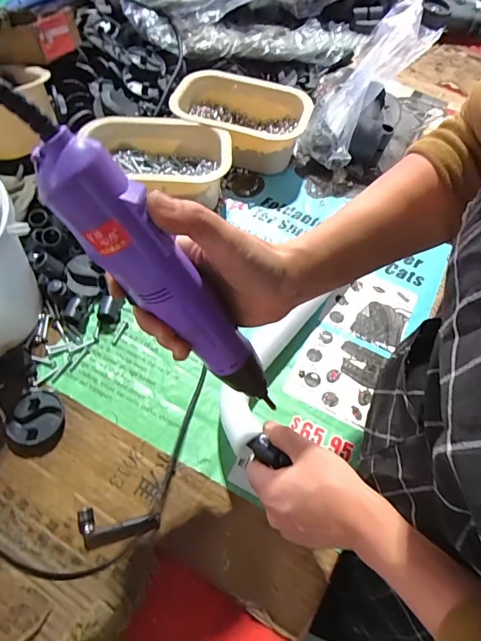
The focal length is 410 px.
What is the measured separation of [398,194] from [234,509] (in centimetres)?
32.7

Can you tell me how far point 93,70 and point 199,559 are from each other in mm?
693

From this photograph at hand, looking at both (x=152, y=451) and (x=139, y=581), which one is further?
(x=152, y=451)

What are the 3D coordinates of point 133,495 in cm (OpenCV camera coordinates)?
(-10.8, 17.6, 41.5)

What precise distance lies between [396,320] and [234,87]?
0.44 m

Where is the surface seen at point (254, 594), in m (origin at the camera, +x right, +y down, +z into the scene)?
(0.013, 0.251, 0.377)

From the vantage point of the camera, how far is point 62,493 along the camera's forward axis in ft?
1.35

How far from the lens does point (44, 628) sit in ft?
1.18

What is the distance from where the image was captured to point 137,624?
0.36 m

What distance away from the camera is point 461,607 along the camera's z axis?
23.8 centimetres

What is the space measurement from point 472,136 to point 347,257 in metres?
0.12

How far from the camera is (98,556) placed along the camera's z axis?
0.39 m

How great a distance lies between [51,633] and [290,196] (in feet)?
1.93

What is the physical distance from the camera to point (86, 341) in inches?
19.30

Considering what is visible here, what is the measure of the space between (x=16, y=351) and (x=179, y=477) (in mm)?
232

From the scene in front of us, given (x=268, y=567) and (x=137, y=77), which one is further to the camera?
(x=137, y=77)

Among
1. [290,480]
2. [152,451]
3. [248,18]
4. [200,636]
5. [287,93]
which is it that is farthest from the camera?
[248,18]

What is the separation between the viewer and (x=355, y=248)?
0.969 feet

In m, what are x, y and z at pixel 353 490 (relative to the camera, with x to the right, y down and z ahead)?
(0.084, 0.126, 0.307)

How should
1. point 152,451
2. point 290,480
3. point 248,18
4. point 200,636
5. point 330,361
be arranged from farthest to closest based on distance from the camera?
point 248,18
point 330,361
point 152,451
point 200,636
point 290,480

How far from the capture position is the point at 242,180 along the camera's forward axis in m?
0.65

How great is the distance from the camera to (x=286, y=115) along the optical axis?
660mm

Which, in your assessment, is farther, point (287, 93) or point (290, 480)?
point (287, 93)
